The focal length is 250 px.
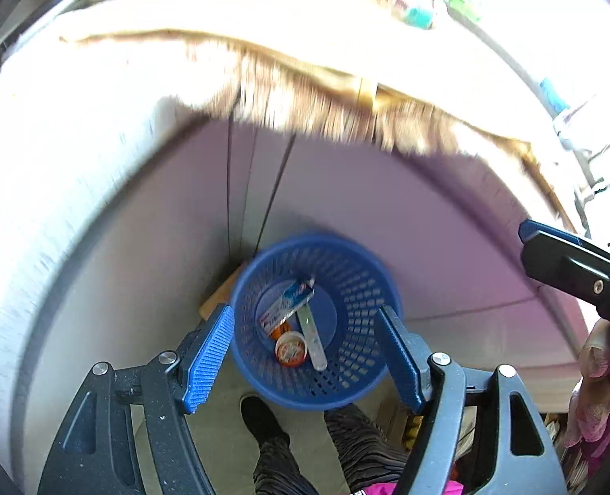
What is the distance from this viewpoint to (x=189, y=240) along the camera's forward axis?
0.875 feet

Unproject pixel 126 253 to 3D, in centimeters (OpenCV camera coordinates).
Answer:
(-13.5, 0.5, 15.3)

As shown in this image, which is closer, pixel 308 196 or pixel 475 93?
pixel 475 93

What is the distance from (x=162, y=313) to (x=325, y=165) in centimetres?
29.3

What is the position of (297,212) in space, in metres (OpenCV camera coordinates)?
(-0.010, -0.052, 0.364)

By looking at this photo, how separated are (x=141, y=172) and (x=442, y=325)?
523 mm

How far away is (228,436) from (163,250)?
2.559 feet

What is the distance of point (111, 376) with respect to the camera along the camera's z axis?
57 millimetres

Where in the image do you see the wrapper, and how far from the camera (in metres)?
[286, 302], 0.525 metres

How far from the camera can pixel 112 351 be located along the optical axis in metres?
0.189

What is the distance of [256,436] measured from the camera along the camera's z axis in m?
0.623

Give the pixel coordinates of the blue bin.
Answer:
(315,320)

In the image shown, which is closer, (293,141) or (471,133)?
(471,133)

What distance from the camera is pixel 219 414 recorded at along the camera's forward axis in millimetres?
661

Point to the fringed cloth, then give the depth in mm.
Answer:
(341, 111), 125 mm

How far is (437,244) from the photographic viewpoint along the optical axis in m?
0.264

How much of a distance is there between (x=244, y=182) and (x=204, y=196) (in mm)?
112

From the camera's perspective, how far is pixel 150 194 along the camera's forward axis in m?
0.146

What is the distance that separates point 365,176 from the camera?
241mm

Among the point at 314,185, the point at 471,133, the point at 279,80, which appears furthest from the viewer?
the point at 314,185
